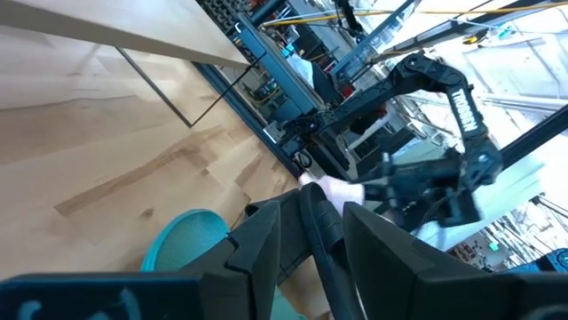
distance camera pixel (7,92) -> Estimated at 267 mm.
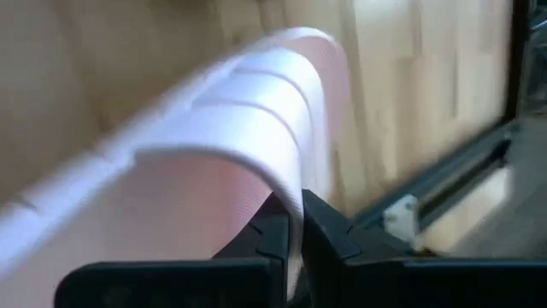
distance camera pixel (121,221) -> Estimated at 137 mm.
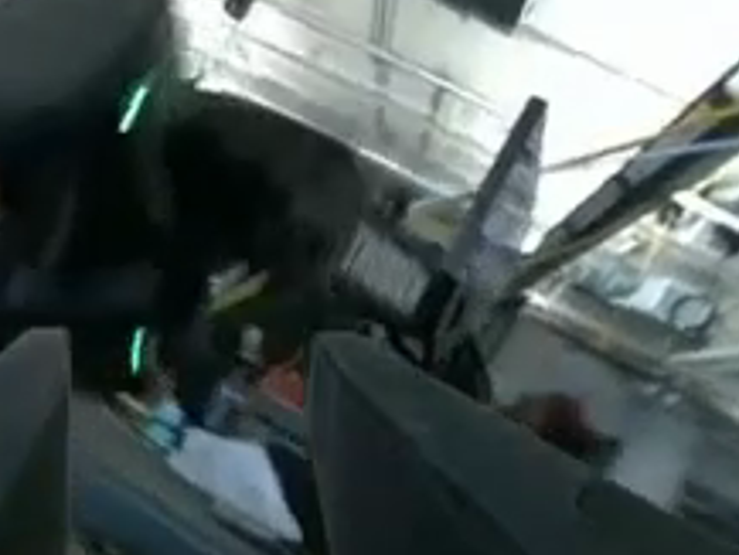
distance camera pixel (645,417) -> Estimated at 5270 mm.
